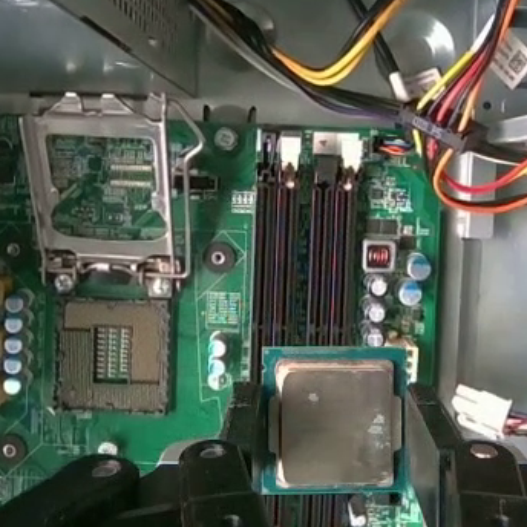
Prompt: To get the square socket over to the cpu, would it have to go right or left in the image? Format: JSON
Response: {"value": "right"}

Prompt: Quick one: the square socket wider than 5.3 cm? Format: JSON
Response: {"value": false}

